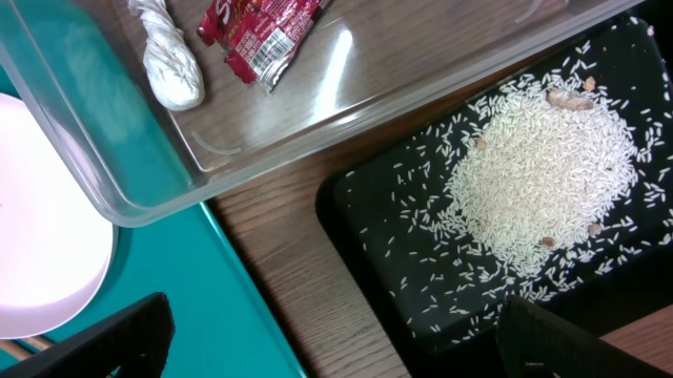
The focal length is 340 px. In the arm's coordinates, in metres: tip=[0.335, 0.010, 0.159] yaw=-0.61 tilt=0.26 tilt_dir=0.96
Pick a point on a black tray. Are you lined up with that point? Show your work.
Black tray: at (620, 295)
Where the gripper would land: (334, 196)
Gap right in the picture: about 0.211 m
Gap up in the picture: about -0.067 m
Picture right, in the arm's axes = (cos(yaw), sin(yaw)) = (cos(-0.61), sin(-0.61)) = (0.820, -0.573)
Picture up, in the arm's axes = (-sin(yaw), cos(yaw)) = (0.573, 0.820)
Move = gap right * picture right + gap up * picture up = 0.211 * (0.820, -0.573) + (-0.067) * (0.573, 0.820) = (0.135, -0.176) m
New position = tip + move = (0.335, 0.010) + (0.135, -0.176) = (0.470, -0.166) m
Distance to move = sqrt(0.135^2 + (-0.176)^2) = 0.222 m
Lined up (within 0.02 m)? 0.222 >= 0.02, so no
